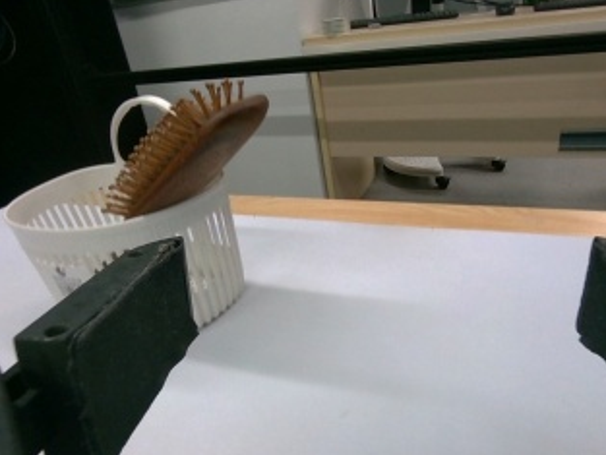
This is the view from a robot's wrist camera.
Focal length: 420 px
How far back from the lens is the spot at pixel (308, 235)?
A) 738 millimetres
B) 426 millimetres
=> B)
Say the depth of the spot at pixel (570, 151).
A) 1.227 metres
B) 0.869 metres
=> A)
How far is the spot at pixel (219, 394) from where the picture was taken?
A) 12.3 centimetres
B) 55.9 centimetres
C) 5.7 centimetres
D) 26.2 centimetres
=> D)
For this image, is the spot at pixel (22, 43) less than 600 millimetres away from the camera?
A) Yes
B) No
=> B)
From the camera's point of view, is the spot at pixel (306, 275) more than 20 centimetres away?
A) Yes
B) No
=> A)
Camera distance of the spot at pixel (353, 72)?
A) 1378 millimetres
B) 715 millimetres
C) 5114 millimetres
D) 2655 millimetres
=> A)
